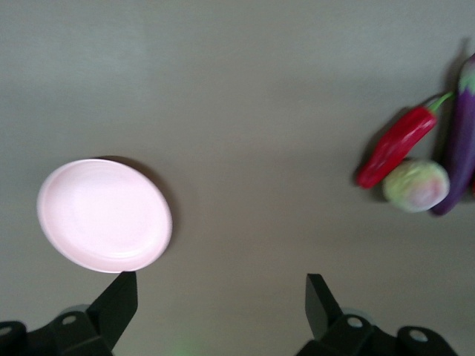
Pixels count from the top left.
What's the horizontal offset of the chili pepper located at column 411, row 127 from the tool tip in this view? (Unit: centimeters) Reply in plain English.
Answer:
Centering the tool tip on the chili pepper located at column 411, row 127 calls for a sideways translation of 24 cm to the right.
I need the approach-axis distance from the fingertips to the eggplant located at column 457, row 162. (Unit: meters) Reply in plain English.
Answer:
The remaining forward travel before the fingers are even with the eggplant located at column 457, row 162 is 0.25 m.
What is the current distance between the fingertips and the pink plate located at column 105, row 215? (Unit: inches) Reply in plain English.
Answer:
The pink plate located at column 105, row 215 is located 14 in from the end effector's fingertips.
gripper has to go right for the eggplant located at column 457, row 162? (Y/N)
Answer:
Y
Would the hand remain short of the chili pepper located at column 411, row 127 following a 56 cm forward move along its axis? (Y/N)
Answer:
N
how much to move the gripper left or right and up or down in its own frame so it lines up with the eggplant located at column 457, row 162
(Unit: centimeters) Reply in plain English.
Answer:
In the tool frame, pointing the fingers straight at the eggplant located at column 457, row 162 calls for a shift of 32 cm to the right and 7 cm up.
